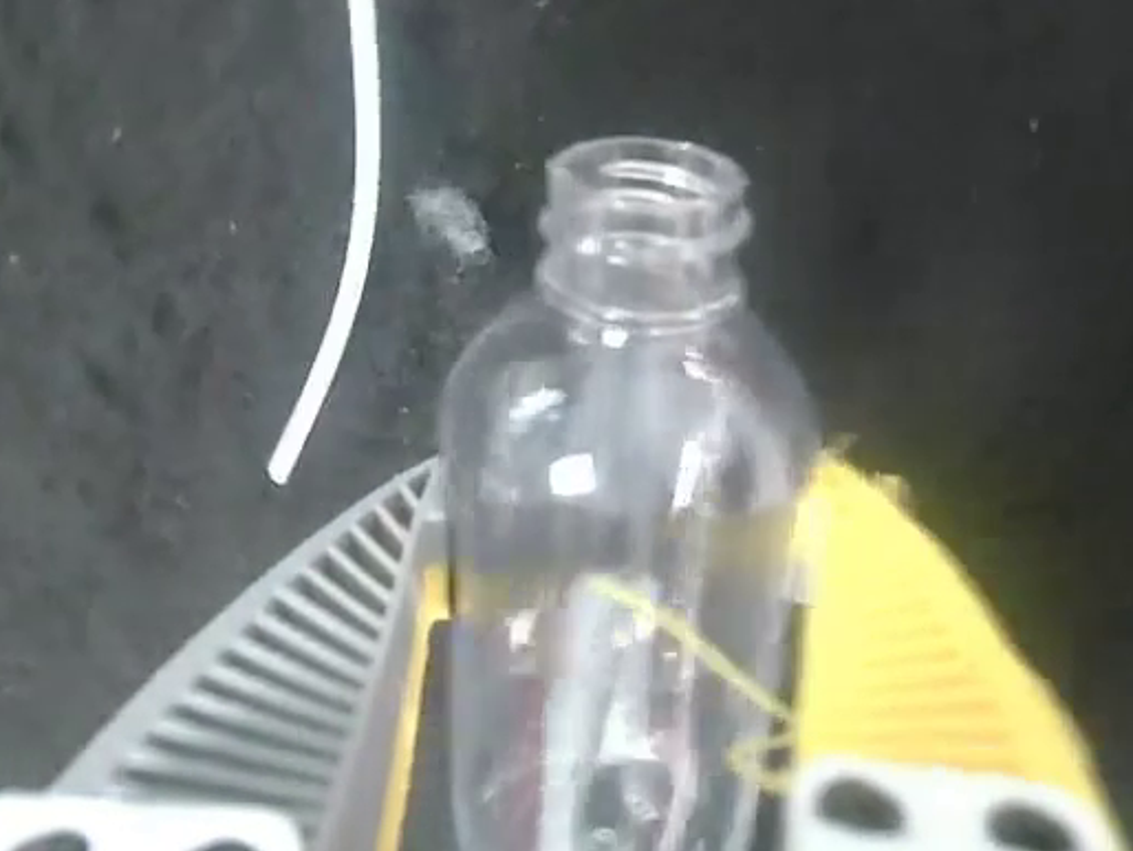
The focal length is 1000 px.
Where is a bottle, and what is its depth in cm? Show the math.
Position in the image: (627, 428)
Edge pixels: (446, 513), (792, 513)
Span in pixels = 792 - 446 = 346 px
True span ~ 4.3 cm
Depth = focal length * true span / span in pixels = 1000 * 4.3 / 346 = 12.4 cm
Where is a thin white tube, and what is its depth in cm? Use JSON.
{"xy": [362, 20], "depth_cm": 15.2}
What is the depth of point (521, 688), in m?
0.127
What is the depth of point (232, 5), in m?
0.151
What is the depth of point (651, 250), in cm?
11.9
